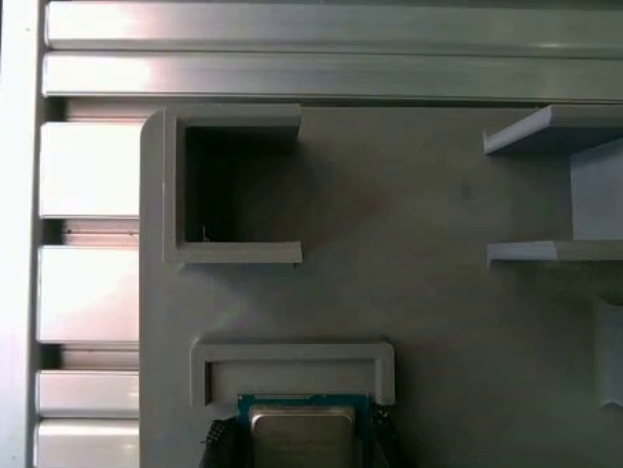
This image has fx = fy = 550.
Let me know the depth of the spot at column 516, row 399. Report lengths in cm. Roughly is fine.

17 cm

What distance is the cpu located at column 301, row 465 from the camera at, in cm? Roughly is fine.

15 cm

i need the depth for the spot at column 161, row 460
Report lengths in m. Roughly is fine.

0.16 m

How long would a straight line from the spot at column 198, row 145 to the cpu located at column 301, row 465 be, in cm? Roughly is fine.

9 cm

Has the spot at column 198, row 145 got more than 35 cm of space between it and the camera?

nope

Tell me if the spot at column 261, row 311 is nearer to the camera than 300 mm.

yep

